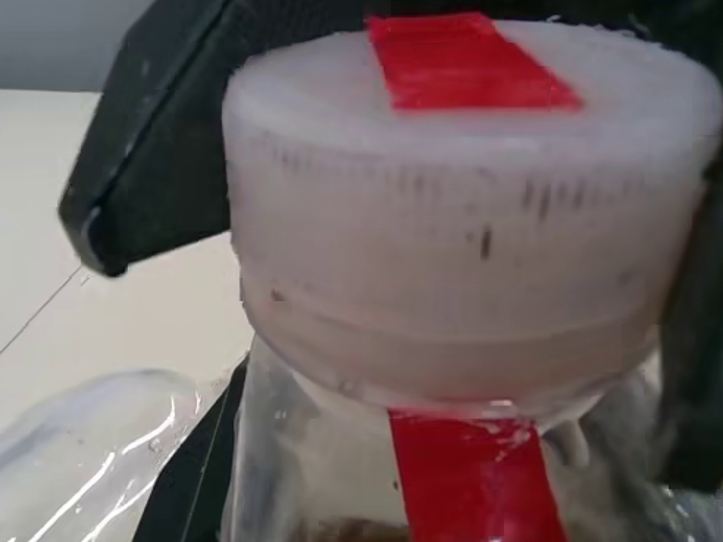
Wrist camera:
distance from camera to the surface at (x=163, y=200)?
It's roughly 0.060 m from the lens.
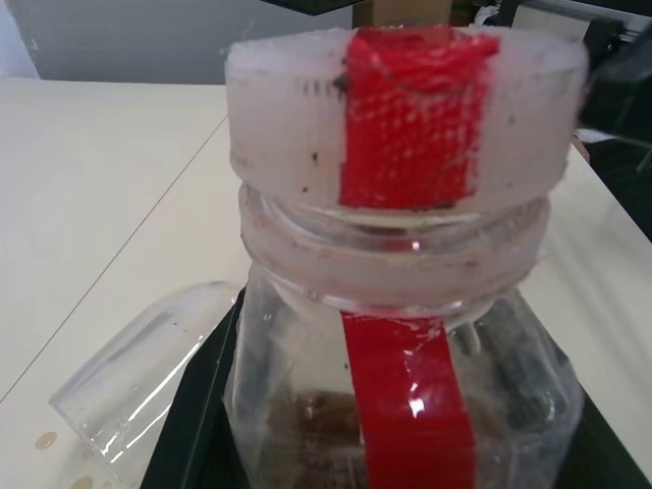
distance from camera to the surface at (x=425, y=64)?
It's roughly 0.061 m from the lens.
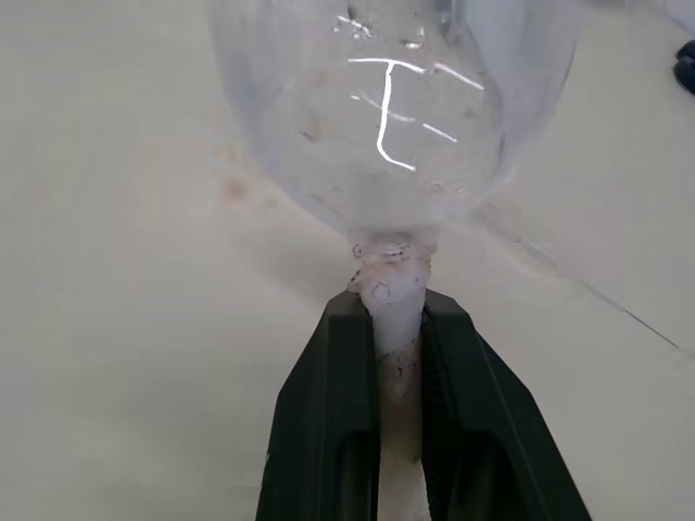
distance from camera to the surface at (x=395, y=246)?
It's roughly 0.081 m from the lens.
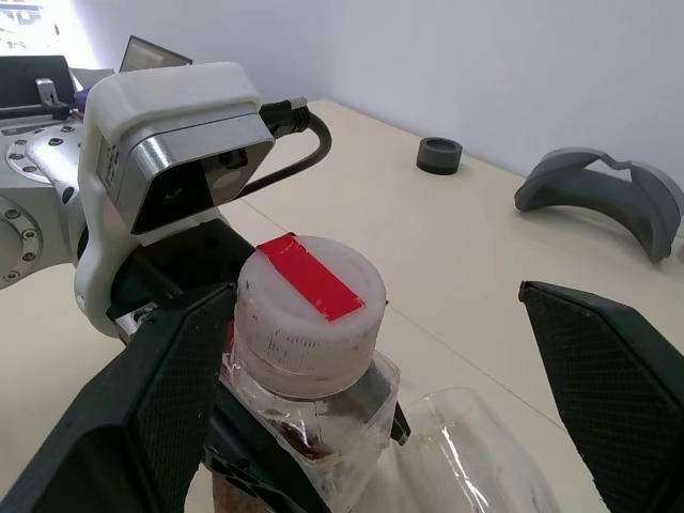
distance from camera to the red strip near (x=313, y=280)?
It's roughly 0.115 m from the lens.
